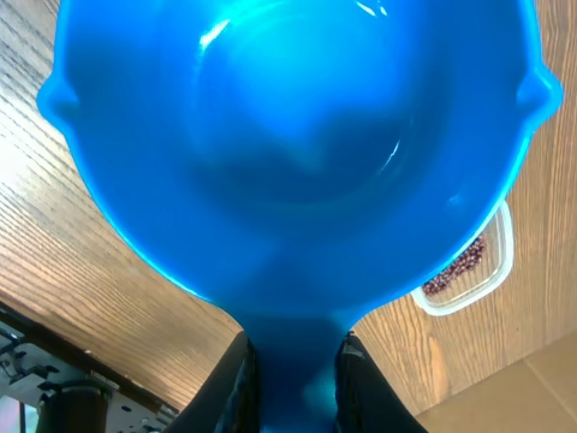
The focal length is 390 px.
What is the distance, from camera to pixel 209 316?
1.481 ft

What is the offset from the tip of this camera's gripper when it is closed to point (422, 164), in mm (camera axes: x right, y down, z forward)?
(30, -47, 1)

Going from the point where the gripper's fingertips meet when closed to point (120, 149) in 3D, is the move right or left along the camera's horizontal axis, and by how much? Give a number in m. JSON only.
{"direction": "left", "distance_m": 0.041}

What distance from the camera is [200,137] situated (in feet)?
0.369

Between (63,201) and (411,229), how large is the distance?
0.320 m

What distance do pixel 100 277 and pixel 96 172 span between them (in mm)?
337

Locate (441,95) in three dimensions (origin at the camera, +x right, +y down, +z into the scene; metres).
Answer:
(0.037, -0.029, 0.092)

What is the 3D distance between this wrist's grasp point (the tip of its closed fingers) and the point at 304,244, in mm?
30

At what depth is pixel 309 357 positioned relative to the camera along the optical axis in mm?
82

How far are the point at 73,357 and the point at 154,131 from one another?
1.311 ft

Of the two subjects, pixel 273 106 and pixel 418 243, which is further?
pixel 273 106

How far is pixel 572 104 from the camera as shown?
0.412 meters

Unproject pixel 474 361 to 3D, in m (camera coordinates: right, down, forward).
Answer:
(0.346, 0.270, 0.708)

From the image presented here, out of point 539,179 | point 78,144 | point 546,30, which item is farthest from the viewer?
point 539,179

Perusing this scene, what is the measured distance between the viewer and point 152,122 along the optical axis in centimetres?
10.0

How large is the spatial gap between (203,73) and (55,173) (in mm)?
258

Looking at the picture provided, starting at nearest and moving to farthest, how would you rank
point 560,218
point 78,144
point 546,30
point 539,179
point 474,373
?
point 78,144
point 546,30
point 539,179
point 560,218
point 474,373

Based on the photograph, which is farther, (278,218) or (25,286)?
(25,286)

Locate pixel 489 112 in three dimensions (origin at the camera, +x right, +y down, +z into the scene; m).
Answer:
(0.040, -0.021, 0.076)

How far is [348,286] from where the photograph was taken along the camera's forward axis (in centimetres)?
8.9

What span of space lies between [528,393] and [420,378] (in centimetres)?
23.4

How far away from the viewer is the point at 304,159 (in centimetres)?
11.5

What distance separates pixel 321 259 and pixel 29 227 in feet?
1.058

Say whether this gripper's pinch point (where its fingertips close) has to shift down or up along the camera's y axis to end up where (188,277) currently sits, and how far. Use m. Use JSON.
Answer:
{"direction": "up", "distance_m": 0.020}

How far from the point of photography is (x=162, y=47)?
9.9cm

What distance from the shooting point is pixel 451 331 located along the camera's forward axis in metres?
0.620

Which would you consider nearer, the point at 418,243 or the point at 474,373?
the point at 418,243
